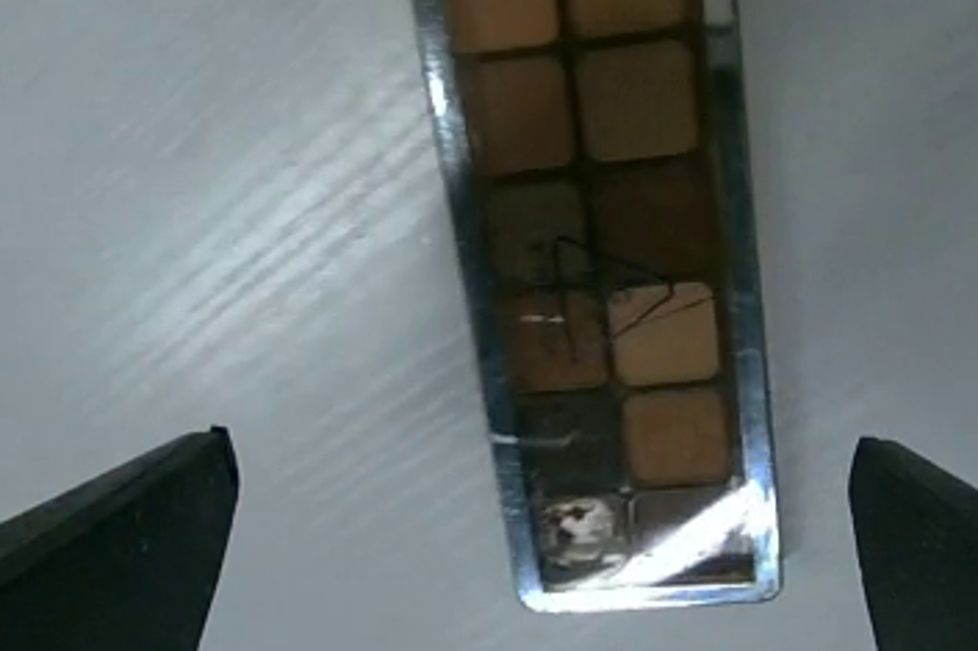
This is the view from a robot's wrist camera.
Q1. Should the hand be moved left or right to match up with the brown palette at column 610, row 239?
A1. The brown palette at column 610, row 239? right.

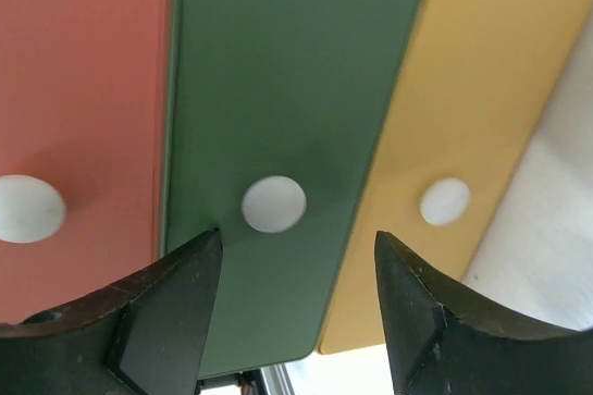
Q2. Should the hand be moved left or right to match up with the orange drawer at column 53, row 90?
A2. The orange drawer at column 53, row 90? left.

